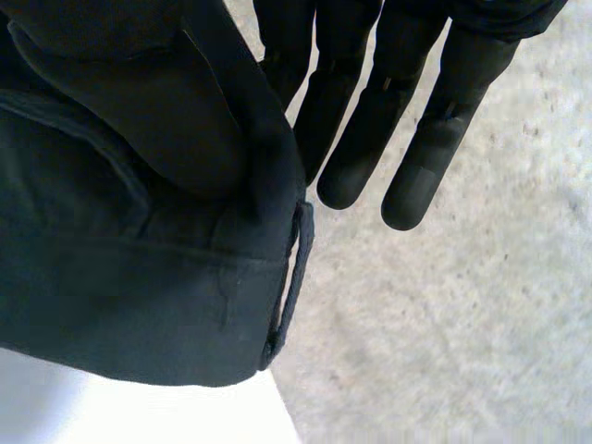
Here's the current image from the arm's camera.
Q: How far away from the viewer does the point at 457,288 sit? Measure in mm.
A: Maybe 584 mm.
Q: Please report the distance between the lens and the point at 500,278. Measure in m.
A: 0.568 m.
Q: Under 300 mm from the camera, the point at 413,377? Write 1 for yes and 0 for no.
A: 0
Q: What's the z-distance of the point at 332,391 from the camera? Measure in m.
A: I'd say 0.625 m.
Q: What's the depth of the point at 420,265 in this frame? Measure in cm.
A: That's 60.1 cm.
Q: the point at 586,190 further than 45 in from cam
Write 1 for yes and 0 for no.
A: 0
